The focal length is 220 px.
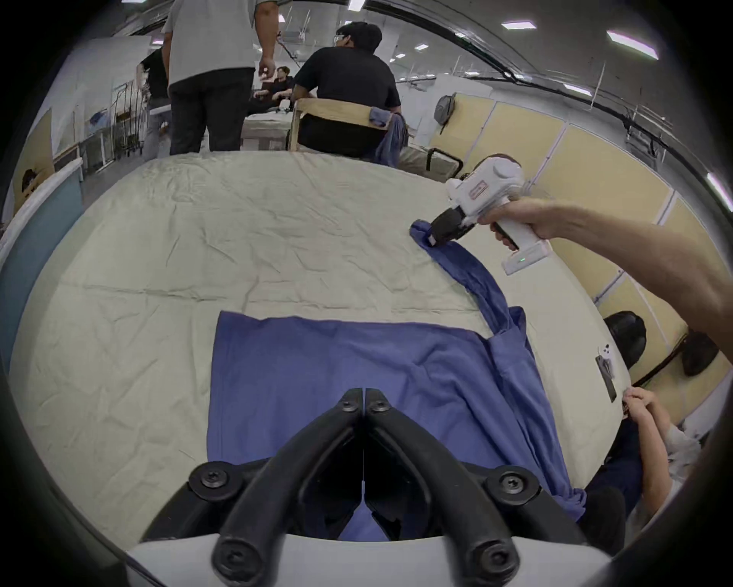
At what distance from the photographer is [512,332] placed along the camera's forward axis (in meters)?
0.307

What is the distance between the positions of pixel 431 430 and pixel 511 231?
312mm

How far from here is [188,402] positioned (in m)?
0.149

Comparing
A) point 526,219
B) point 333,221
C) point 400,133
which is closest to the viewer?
point 526,219

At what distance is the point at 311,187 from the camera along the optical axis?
1.597ft

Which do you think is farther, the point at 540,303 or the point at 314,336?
the point at 540,303

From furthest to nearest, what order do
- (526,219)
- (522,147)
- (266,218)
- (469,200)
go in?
(522,147) → (266,218) → (469,200) → (526,219)

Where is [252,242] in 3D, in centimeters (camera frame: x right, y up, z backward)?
(-18.3, 8.4, -31.1)

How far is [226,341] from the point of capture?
20.4 centimetres

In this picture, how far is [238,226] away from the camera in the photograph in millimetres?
325

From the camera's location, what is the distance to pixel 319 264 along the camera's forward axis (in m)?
0.319

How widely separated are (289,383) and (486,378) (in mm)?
246

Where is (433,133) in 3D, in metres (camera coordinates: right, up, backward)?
(0.989, 2.392, -2.546)

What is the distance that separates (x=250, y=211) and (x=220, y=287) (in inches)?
7.69

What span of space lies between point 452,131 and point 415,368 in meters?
3.104

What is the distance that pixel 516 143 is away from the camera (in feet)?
4.374

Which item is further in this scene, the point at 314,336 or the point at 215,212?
the point at 215,212

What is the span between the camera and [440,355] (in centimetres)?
25.9

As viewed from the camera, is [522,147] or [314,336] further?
[522,147]

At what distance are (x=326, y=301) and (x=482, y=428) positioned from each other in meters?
0.256

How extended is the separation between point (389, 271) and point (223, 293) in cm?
25.0

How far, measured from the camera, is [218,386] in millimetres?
172

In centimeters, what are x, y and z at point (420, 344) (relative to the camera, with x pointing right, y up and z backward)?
(6.8, -6.3, -26.4)
